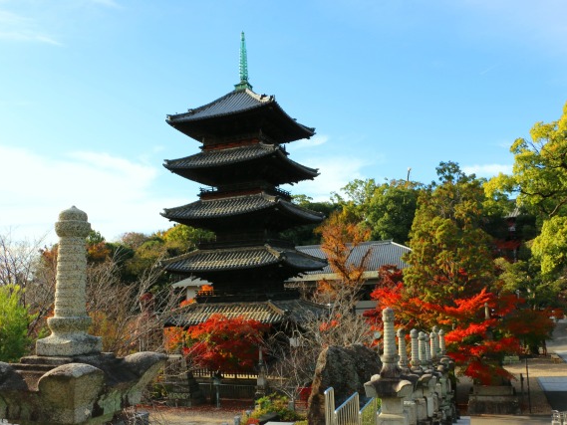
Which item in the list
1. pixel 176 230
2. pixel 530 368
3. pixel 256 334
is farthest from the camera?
pixel 176 230

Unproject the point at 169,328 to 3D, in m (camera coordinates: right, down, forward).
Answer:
(-4.94, 5.07, 20.72)

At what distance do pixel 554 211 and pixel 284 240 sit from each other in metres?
12.2

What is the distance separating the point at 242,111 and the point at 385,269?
1602 centimetres

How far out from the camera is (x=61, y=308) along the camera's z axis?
14.0 feet

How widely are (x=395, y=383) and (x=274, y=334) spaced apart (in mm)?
12449

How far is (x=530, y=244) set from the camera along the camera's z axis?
120 ft

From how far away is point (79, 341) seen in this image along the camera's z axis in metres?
4.16

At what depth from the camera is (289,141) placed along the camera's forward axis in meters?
26.9

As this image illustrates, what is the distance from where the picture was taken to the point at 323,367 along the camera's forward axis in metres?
9.54

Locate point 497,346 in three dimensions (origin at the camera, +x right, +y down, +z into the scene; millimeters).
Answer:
(7810, 4903, 17034)

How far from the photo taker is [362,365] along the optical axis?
10613 mm

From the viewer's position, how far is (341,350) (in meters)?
10.1

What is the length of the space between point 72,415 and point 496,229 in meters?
50.9

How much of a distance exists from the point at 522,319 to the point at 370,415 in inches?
538

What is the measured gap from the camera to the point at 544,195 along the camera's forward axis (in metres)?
19.7

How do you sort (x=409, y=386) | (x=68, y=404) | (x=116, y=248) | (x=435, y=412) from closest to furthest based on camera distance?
(x=68, y=404) → (x=409, y=386) → (x=435, y=412) → (x=116, y=248)

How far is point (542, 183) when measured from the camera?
19208mm

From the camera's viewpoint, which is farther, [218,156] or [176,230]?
[176,230]

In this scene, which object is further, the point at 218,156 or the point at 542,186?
the point at 218,156

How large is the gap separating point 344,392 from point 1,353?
6561 millimetres

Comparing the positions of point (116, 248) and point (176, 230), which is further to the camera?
point (176, 230)

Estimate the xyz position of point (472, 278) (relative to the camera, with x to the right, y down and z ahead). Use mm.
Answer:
(7966, 2766, 19687)
